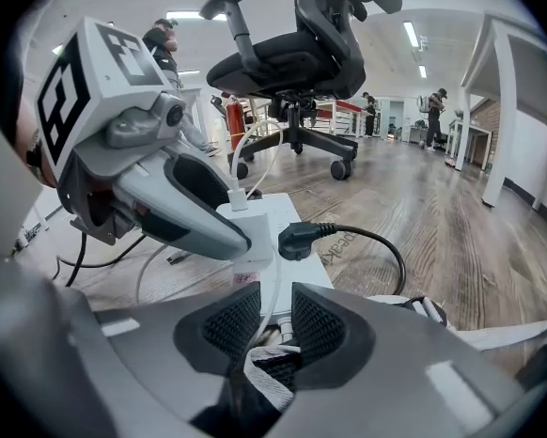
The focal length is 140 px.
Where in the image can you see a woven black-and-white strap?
(263, 375)

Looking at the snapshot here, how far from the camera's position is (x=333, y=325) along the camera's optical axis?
0.209ft

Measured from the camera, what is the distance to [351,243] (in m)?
0.185

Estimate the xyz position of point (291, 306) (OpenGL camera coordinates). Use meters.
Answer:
(0.014, -0.067, -0.098)

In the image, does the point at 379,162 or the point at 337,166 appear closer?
the point at 337,166

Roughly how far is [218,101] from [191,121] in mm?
1642

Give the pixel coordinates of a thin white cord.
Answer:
[272, 309]

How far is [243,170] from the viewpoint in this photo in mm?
506

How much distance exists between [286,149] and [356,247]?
1083 millimetres

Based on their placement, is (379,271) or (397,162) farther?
(397,162)

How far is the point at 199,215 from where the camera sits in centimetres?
8.3

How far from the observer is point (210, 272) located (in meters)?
0.167

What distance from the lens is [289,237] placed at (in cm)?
13.0

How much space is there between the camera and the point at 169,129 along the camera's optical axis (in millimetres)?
83

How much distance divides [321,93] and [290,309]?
0.631 meters

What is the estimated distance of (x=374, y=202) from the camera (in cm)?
27.8

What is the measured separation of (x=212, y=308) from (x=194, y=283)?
0.113 m

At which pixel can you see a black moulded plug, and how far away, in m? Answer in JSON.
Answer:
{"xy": [298, 240], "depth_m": 0.129}

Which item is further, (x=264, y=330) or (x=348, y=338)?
(x=264, y=330)

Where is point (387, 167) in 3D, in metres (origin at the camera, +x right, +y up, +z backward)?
(0.534, 0.237, -0.529)
